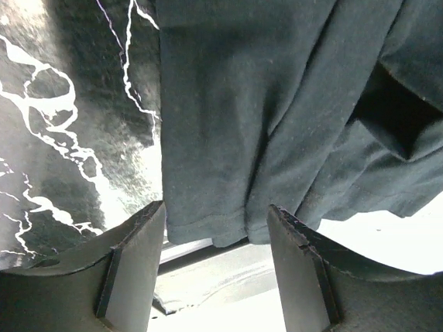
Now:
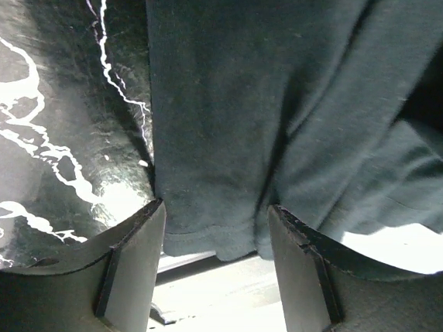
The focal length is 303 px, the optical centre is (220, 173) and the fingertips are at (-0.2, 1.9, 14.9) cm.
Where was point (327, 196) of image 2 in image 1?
[303, 184]
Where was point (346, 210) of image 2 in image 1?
[319, 195]
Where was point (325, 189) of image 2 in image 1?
[300, 177]
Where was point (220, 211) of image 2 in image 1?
[215, 201]
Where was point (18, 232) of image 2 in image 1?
[44, 225]
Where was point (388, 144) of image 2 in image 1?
[349, 139]
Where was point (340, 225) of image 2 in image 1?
[315, 209]
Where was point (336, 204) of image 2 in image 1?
[310, 190]
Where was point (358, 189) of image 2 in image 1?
[327, 177]
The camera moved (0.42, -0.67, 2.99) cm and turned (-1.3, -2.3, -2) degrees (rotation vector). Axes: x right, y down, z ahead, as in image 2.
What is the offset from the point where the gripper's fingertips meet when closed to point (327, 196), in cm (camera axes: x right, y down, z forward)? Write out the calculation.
Same point in image 1: (303, 184)
Lens distortion: small
Corrected for the turn = (303, 184) rotated by (1.3, 2.3, 2) degrees = (316, 180)
Parallax in y = 180 - 196 = -16 px
Pixels from centre = 180 - 173 = 7 px
Depth = (focal length × move down - pixels from centre × move ahead) / parallax = (303 × (-0.67) - 7 × 2.99) / (-16) = (-203.01 - 20.93) / (-16) = -223.94 / (-16) = 14.0 cm
Right of the camera = (x - centre x) × depth / focal length = (327 - 220) × 14.0 / 303 = 4.9 cm
Down from the camera = (y - centre y) × depth / focal length = (196 - 173) × 14.0 / 303 = 1.1 cm
Offset = (right, down, depth) - fingertips = (4.9, 1.1, 14.0) - (-0.2, 1.9, 14.9) = (5.1, -0.8, -0.9) cm
Between the fingers? no
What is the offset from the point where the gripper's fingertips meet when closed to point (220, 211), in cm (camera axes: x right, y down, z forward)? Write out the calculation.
Same point in image 1: (215, 201)
Lens distortion: small
Corrected for the turn = (215, 201) rotated by (1.3, 2.3, 2) degrees = (226, 194)
Parallax in y = 194 - 211 = -17 px
Pixels from centre = 194 - 173 = 21 px
Depth = (focal length × move down - pixels from centre × move ahead) / parallax = (303 × (-0.67) - 21 × 2.99) / (-17) = (-203.01 - 62.79) / (-17) = -265.8 / (-17) = 15.6 cm
Right of the camera = (x - centre x) × depth / focal length = (220 - 220) × 15.6 / 303 = 0.0 cm
Down from the camera = (y - centre y) × depth / focal length = (211 - 173) × 15.6 / 303 = 2.0 cm
Offset = (right, down, depth) - fingertips = (0.0, 2.0, 15.6) - (-0.2, 1.9, 14.9) = (0.2, 0.1, 0.7) cm
Between the fingers? yes
